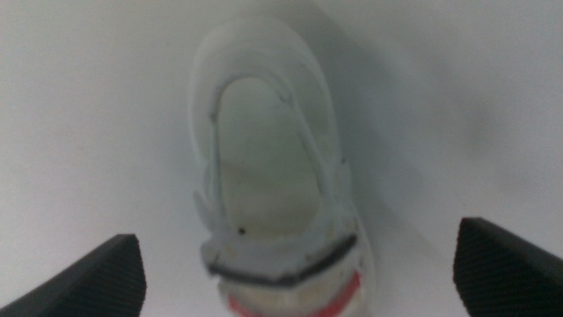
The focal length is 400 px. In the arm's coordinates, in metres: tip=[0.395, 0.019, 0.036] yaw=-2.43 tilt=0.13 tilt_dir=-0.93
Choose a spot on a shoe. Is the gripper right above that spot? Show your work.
Shoe: pixel (267, 176)
Going straight down, the gripper lands at: (293, 210)
Gap right in the picture: about -0.009 m
Gap up in the picture: about 0.014 m
Picture right, in the arm's axes = (cos(yaw), sin(yaw)) = (cos(-2.43), sin(-2.43)) = (-0.757, -0.653)
Picture up, in the arm's axes = (-sin(yaw), cos(yaw)) = (0.653, -0.757)
Move = gap right * picture right + gap up * picture up = -0.009 * (-0.757, -0.653) + 0.014 * (0.653, -0.757) = (0.016, -0.005) m
Goal = tip + move = (0.395, 0.019) + (0.016, -0.005) = (0.411, 0.014) m
Length of the move = sqrt(0.016^2 + (-0.005)^2) = 0.017 m
Lined up (within 0.02 m)? 0.017 < 0.02, so yes
